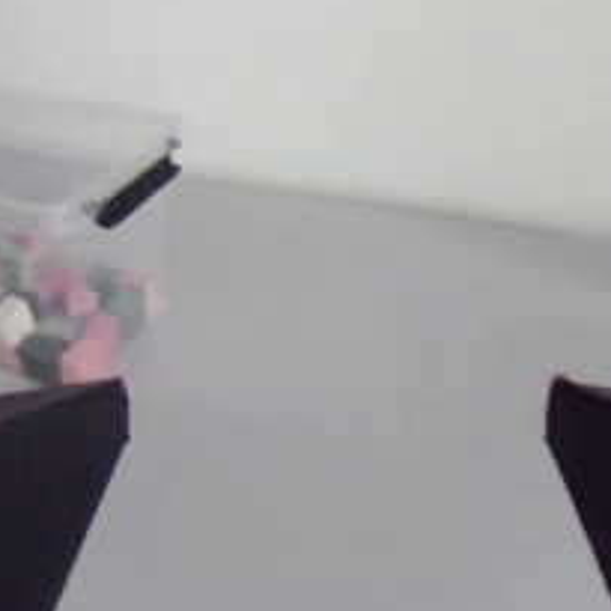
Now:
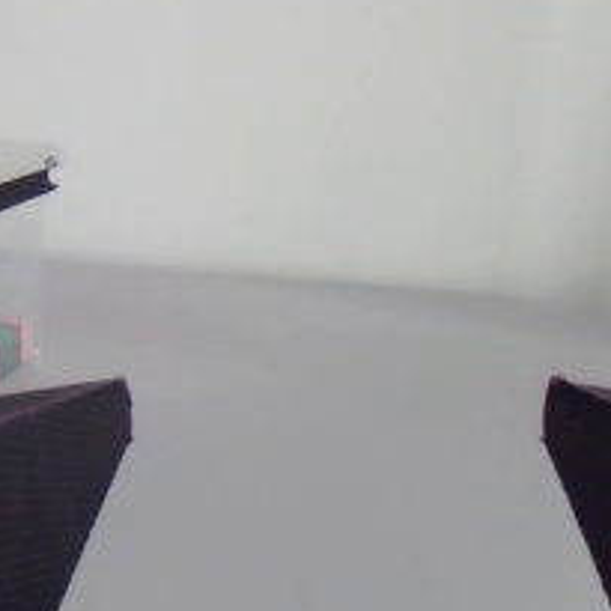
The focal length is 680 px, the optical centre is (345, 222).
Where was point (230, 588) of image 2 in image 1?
[321, 589]
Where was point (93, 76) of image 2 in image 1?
[218, 0]
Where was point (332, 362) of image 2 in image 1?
[442, 328]
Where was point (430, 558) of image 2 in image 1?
[496, 573]
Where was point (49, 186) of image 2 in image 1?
[171, 170]
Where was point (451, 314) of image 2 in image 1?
[565, 270]
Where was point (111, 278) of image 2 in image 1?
[235, 204]
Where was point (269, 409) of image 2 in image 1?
[377, 387]
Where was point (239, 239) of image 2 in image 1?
[365, 168]
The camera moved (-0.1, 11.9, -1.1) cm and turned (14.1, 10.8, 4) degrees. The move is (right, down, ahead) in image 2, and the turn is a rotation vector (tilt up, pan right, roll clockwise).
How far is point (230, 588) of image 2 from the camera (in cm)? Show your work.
In image 1: (321, 589)
Lens distortion: too large to triangulate
Estimated depth ≈ 30.2 cm
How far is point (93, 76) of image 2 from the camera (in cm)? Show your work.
In image 1: (218, 0)
Lens distortion: too large to triangulate
Estimated depth ≈ 76.0 cm
